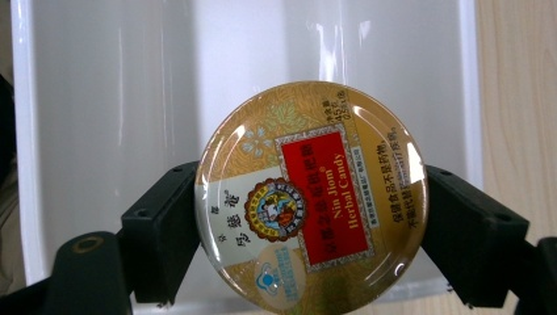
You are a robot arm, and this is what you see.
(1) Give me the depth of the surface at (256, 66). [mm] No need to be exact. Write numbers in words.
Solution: Two hundred thirty-nine millimetres.
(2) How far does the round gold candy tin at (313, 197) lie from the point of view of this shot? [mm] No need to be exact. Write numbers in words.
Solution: Sixty-eight millimetres.
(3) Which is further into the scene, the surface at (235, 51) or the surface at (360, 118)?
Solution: The surface at (235, 51).
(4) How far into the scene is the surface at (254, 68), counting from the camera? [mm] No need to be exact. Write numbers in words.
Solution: Two hundred thirty-nine millimetres.
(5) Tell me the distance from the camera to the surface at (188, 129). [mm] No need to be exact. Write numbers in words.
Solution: Two hundred thirty-four millimetres.
